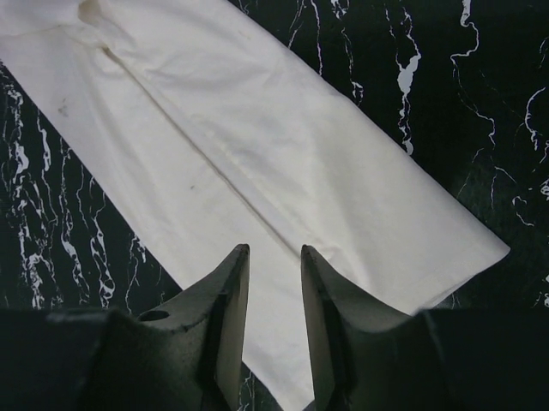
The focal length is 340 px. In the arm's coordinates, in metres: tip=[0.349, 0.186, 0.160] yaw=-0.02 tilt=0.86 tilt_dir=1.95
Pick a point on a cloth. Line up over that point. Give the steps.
Cloth: pixel (218, 143)
Spot straight below the gripper: (348, 216)
Offset right in the image ~ -0.124 m
Offset up in the image ~ 0.066 m
Image right, in the arm's axes = (cos(yaw), sin(yaw)) = (cos(-0.02), sin(-0.02)) = (1.000, -0.020)
Image up, in the arm's axes = (-sin(yaw), cos(yaw)) = (0.020, 1.000)
Move = offset right * image right + offset up * image up = -0.124 * (1.000, -0.020) + 0.066 * (0.020, 1.000) = (-0.123, 0.068) m
New position = tip + move = (0.349, 0.186) + (-0.123, 0.068) = (0.226, 0.254) m
Length of the move = sqrt((-0.123)**2 + 0.068**2) = 0.141 m
Lined up before the move (within 0.02 m)? 0.141 >= 0.02, so no
